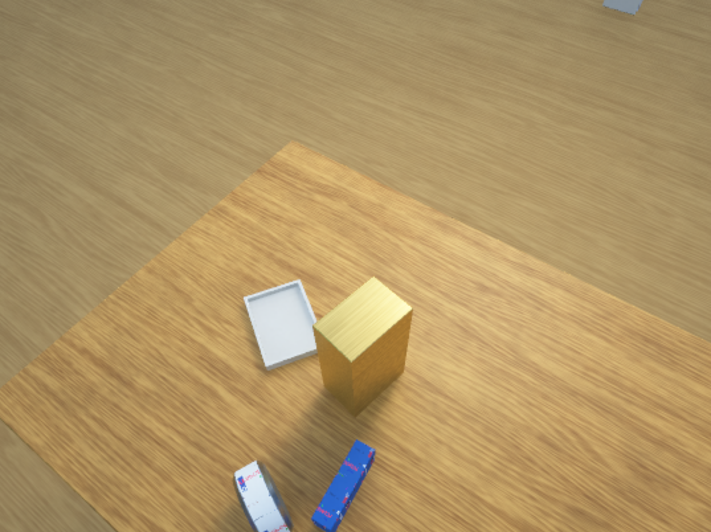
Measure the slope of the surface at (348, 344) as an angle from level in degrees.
About 0 degrees.
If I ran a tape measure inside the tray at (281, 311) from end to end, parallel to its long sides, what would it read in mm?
About 111 millimetres.
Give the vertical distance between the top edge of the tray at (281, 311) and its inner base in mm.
About 9 millimetres.
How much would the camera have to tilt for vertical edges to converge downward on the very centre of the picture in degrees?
About 37 degrees.
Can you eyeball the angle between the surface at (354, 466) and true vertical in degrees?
About 89 degrees.
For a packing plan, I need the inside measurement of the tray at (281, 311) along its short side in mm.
About 78 millimetres.
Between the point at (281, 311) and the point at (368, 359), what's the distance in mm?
About 231 millimetres.
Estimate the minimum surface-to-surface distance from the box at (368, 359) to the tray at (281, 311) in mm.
About 39 millimetres.
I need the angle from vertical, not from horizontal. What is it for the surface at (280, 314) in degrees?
About 90 degrees.
